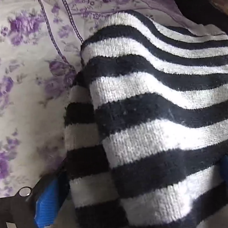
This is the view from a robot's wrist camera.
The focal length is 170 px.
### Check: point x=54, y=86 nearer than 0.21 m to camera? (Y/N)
Y

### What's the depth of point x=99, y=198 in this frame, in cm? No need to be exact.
The depth is 8 cm.

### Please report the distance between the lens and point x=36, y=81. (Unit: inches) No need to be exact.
I'd estimate 6 in.

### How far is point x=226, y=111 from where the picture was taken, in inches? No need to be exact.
Its depth is about 4 in.

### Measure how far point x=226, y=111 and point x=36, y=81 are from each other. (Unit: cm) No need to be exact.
The distance is about 17 cm.

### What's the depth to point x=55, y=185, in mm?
I'd say 87 mm.

